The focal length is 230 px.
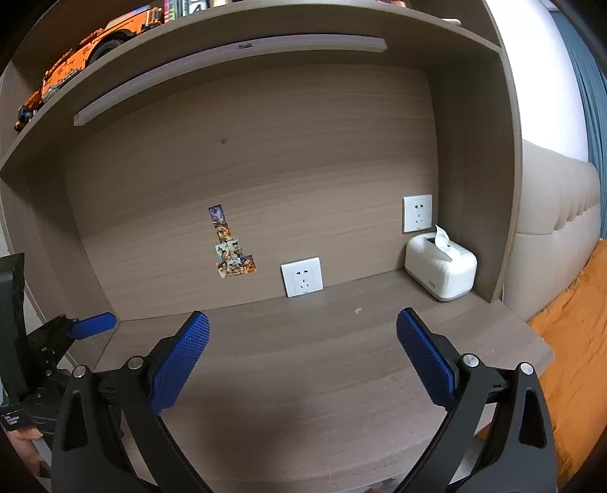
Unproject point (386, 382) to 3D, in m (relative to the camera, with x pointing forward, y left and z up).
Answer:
(0.289, -0.124, -0.197)

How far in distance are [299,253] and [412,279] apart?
10.86 inches

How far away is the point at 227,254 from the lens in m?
0.48

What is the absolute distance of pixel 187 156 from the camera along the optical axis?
15.21 inches

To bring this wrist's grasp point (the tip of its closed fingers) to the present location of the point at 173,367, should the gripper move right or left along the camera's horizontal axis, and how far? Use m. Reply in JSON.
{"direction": "left", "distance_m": 0.051}

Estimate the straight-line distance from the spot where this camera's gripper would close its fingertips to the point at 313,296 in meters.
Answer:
0.40

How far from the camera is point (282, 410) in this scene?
0.27 meters

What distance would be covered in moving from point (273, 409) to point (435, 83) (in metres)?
0.70

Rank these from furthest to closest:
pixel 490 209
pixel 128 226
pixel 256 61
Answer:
pixel 128 226 → pixel 490 209 → pixel 256 61

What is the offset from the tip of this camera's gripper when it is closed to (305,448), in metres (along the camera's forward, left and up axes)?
(0.085, -0.002, -0.216)

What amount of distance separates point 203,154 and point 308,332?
0.39 m

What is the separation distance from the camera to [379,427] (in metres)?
0.22

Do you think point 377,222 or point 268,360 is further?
point 377,222

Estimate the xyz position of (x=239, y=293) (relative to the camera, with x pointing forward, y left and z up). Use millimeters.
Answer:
(521, 145, -103)

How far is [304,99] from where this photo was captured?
37.8 centimetres

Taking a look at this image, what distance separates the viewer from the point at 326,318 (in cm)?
44.7

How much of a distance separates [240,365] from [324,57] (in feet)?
1.88

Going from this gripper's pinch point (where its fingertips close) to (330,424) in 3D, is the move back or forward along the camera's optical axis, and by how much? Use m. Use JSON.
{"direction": "forward", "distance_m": 0.115}

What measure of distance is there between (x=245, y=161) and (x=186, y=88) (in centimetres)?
20.1

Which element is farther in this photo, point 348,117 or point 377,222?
point 377,222

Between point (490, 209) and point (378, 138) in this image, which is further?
point (378, 138)

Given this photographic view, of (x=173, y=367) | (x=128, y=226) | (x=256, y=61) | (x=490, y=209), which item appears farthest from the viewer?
(x=128, y=226)

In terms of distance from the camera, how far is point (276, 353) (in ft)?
1.25

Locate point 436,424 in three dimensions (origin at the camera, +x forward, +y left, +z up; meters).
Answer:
(0.200, -0.175, -0.229)

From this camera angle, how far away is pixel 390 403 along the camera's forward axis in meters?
0.25

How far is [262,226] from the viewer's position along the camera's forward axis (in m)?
0.47

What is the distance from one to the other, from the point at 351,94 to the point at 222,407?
1.975 ft
